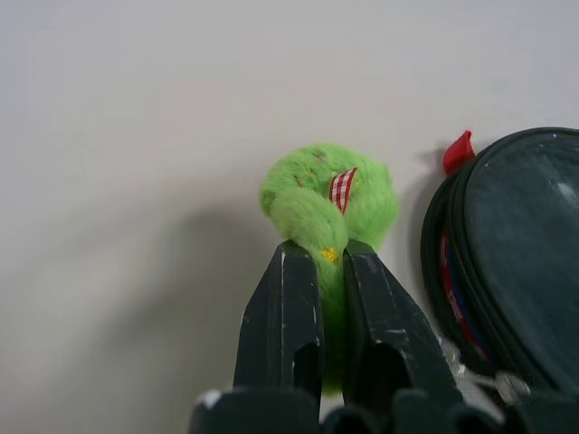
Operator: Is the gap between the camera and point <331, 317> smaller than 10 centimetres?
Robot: Yes.
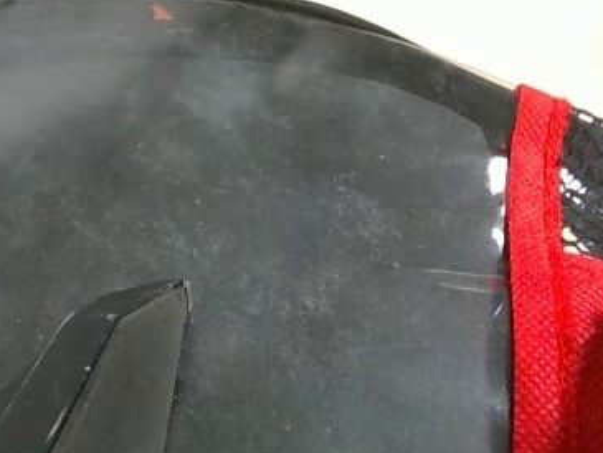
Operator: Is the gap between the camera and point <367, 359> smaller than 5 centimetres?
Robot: No.
